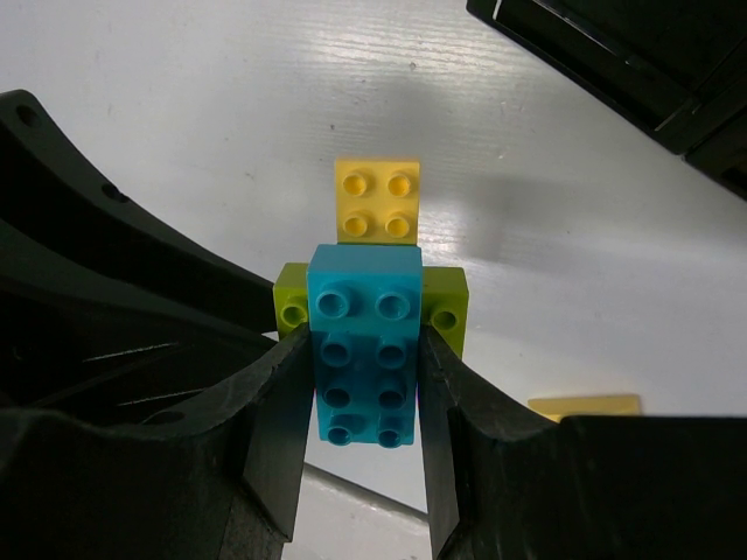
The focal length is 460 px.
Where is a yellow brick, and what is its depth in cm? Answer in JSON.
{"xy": [377, 191], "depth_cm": 15.8}
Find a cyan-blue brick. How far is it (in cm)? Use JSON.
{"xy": [364, 286], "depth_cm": 12.9}
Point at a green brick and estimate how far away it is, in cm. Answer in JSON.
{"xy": [445, 282], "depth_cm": 15.4}
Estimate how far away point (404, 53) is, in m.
0.261
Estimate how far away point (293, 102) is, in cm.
29.7
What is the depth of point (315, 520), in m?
0.409
